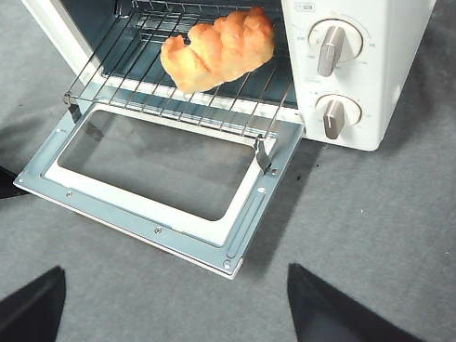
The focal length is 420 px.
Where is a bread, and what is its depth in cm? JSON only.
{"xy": [228, 48], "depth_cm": 37.6}
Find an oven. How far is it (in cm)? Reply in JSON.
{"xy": [177, 169], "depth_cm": 47.5}
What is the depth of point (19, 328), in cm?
9.3
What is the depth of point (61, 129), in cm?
51.3
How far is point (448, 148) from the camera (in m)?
0.38
